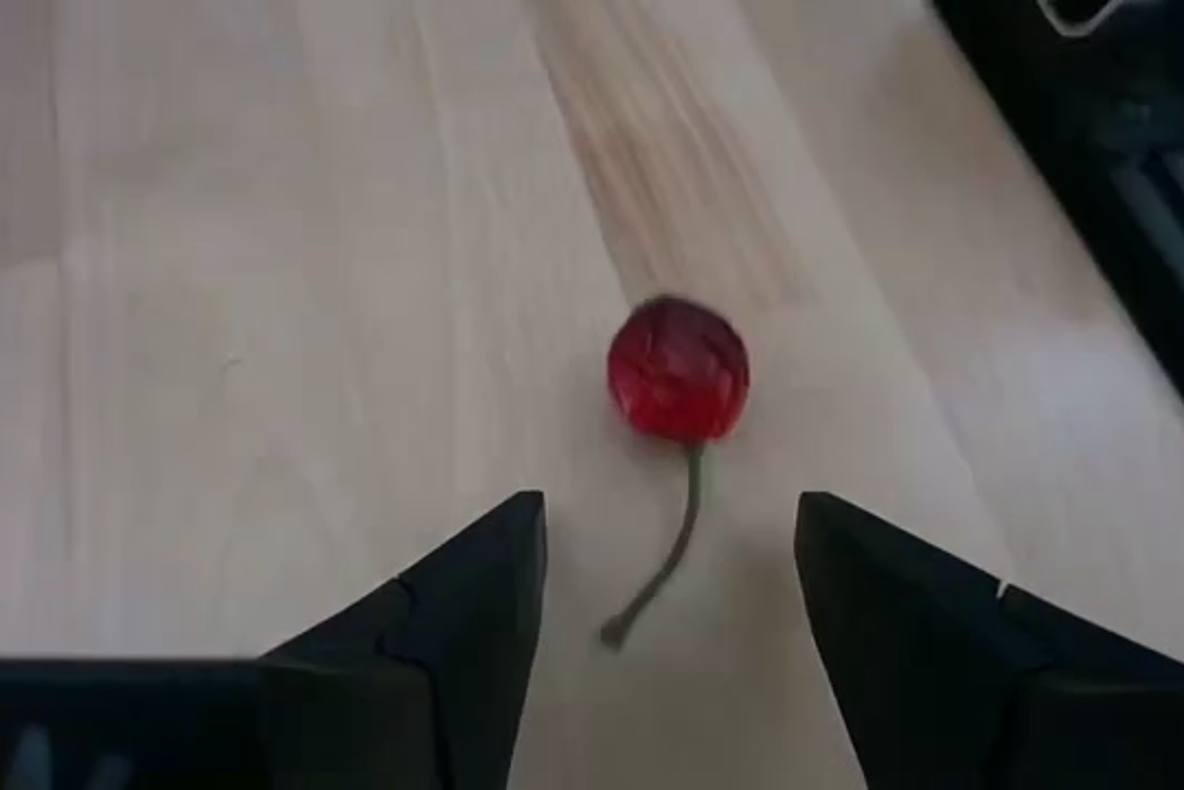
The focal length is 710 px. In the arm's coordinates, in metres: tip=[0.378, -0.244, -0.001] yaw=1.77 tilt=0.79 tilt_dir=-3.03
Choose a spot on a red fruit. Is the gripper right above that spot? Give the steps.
Red fruit: at (678, 358)
Where the gripper would land: (652, 529)
Offset right in the picture ≈ 0.004 m
Offset up in the picture ≈ 0.026 m
Picture right, in the arm's axes = (cos(yaw), sin(yaw)) = (cos(1.77), sin(1.77)) = (-0.198, 0.980)
Picture up, in the arm's axes = (-sin(yaw), cos(yaw)) = (-0.980, -0.198)
Move = offset right · picture right + offset up · picture up = 0.004 · (-0.198, 0.980) + 0.026 · (-0.980, -0.198) = (-0.026, -0.001) m
Goal = tip + move = (0.378, -0.244) + (-0.026, -0.001) = (0.352, -0.245) m
Length of the move = √((-0.026)² + (-0.001)²) = 0.026 m
Lined up (within 0.02 m)? 0.026 ≥ 0.02, so no
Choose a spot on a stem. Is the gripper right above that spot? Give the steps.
Stem: at (615, 633)
Where the gripper would land: (652, 529)
Offset right in the picture ≈ -0.006 m
Offset up in the picture ≈ -0.016 m
Picture right, in the arm's axes = (cos(yaw), sin(yaw)) = (cos(1.77), sin(1.77)) = (-0.198, 0.980)
Picture up, in the arm's axes = (-sin(yaw), cos(yaw)) = (-0.980, -0.198)
Move = offset right · picture right + offset up · picture up = -0.006 · (-0.198, 0.980) + (-0.016) · (-0.980, -0.198) = (0.017, -0.003) m
Goal = tip + move = (0.378, -0.244) + (0.017, -0.003) = (0.395, -0.247) m
Length of the move = √(0.017² + (-0.003)²) = 0.017 m
Lined up (within 0.02 m)? 0.017 < 0.02, so yes
